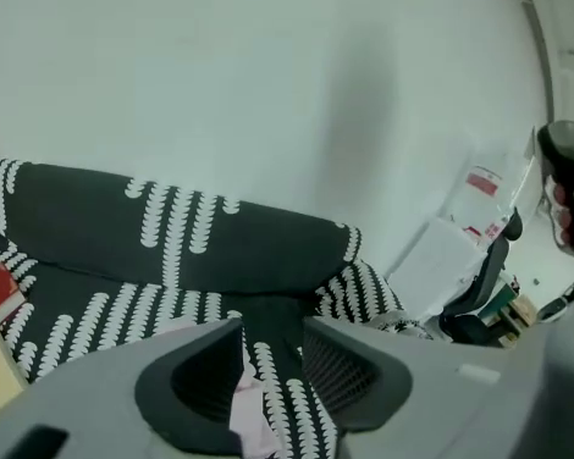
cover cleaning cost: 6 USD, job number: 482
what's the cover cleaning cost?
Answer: 6 USD
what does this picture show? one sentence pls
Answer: A wrist or gripper camera view of a room, with two dark gripper jaws in front of a black-and-white patterned sofa or bed and a pale wall.
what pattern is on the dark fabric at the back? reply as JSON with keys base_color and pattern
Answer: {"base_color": "black", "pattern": "white leaf-like stripes"}
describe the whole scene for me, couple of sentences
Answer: A gripper's dark jaws are in the foreground, facing a black sofa or bed with white leaf-like stripes against a plain pale wall. A piece of pink fabric is visible by the jaws. On the right there's a white bag or package with red markings, a black chair and some clutter.
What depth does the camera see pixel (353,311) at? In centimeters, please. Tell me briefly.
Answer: The camera is separated from pixel (353,311) by 59.4cm.
